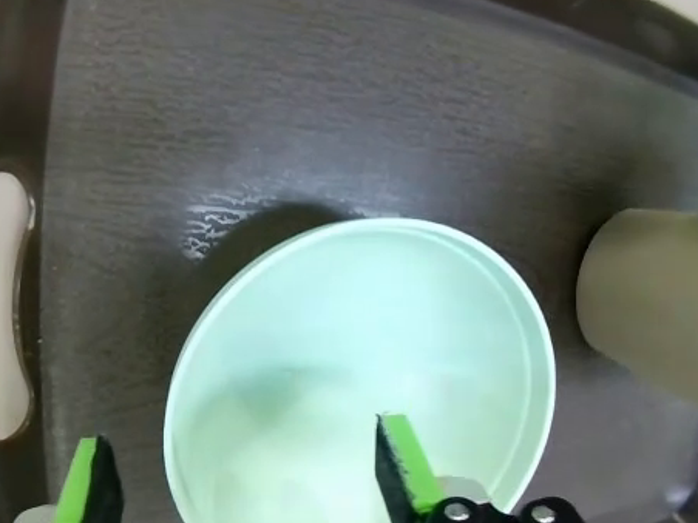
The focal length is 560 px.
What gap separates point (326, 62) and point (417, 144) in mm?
43

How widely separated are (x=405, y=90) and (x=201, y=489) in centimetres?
14.7

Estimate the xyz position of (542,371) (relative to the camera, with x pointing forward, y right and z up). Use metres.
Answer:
(0.175, 0.064, -0.036)

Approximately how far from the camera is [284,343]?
0.180 m

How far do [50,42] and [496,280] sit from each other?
15.9 cm

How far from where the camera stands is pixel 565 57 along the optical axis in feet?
0.691

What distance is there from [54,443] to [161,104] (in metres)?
0.120

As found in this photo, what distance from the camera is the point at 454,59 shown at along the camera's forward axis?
19.5 centimetres

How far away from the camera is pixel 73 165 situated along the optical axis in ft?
0.521

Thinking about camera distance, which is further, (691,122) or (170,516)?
(691,122)

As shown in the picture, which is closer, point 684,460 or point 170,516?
point 170,516

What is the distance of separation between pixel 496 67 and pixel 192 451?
172 mm

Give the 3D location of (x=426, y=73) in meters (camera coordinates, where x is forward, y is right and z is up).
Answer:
(0.192, 0.029, 0.067)

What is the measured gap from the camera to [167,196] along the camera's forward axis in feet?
0.557

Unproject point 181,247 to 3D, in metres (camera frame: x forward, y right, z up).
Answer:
(0.173, -0.053, 0.004)

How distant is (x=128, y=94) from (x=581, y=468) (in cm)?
24.9

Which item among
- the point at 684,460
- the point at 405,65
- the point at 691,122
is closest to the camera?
the point at 405,65

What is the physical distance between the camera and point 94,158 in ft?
0.527

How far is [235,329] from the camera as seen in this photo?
17.0 cm

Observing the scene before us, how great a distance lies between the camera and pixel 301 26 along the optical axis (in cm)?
17.6

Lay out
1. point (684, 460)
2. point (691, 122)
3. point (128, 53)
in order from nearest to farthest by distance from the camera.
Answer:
point (128, 53) → point (691, 122) → point (684, 460)

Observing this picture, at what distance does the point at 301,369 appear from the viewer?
18.4 centimetres

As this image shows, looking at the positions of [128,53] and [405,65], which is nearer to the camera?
[128,53]
